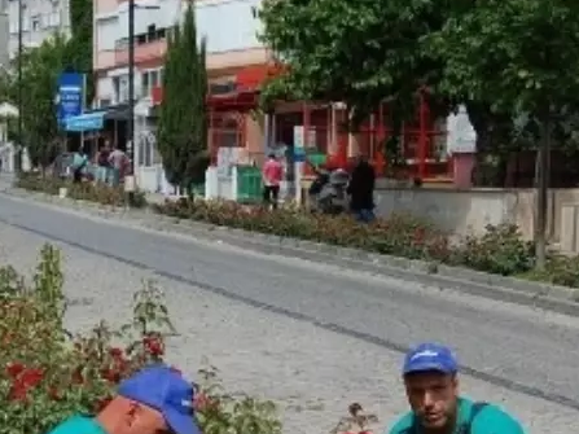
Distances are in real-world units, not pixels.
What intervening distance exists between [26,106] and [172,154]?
32.0 m

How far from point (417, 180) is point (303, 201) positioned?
147 inches

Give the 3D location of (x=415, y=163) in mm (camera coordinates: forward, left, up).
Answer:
(37851, -3226, 1363)

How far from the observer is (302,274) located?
22.3m

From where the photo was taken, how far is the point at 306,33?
90.6 feet

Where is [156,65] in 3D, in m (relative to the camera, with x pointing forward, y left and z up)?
(61.71, 5.71, 6.48)

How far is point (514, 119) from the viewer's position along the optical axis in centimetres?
2750

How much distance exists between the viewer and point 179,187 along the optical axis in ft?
130

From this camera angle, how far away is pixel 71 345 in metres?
8.60

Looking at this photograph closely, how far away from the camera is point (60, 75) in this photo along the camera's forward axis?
69725mm

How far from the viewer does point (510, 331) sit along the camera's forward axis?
15870 millimetres

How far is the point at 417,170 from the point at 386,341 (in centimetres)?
2321

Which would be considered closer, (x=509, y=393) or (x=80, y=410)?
(x=80, y=410)

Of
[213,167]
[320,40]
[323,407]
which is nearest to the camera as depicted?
[323,407]

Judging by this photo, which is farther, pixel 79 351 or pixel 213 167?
pixel 213 167

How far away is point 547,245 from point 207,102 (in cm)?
2451

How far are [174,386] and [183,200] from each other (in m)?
31.7

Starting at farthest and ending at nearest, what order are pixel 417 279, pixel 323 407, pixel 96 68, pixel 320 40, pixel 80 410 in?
1. pixel 96 68
2. pixel 320 40
3. pixel 417 279
4. pixel 323 407
5. pixel 80 410

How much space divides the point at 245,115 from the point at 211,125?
5.48 feet

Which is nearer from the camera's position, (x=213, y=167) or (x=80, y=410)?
(x=80, y=410)

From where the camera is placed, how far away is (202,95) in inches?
1521

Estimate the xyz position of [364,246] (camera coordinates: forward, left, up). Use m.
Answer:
(24.23, -1.24, -0.50)

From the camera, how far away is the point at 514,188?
28.1 meters
